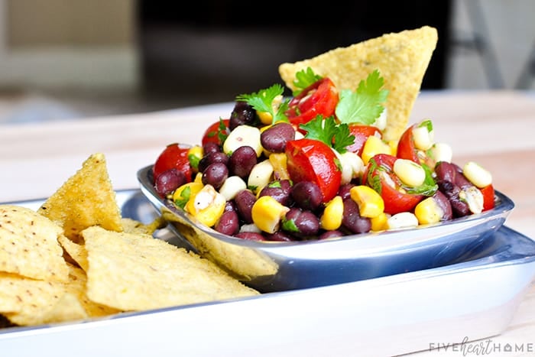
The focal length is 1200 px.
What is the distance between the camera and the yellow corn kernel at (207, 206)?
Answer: The yellow corn kernel at (207, 206) sits 42.6 centimetres from the camera.
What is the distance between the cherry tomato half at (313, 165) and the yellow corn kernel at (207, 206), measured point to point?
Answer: The segment joining the cherry tomato half at (313, 165) and the yellow corn kernel at (207, 206) has a length of 4.1 centimetres.
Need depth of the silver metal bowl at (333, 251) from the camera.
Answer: Measured from the camera, the silver metal bowl at (333, 251) is 40.5 centimetres away.
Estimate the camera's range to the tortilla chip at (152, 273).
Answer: Relative to the camera, the tortilla chip at (152, 273) sits at a depth of 39.3 centimetres.
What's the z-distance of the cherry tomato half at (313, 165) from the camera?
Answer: Seen from the camera, the cherry tomato half at (313, 165) lies at a depth of 42.1 centimetres.
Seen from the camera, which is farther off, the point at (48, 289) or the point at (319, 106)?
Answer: From the camera's viewpoint, the farther of the point at (48, 289) and the point at (319, 106) is the point at (319, 106).
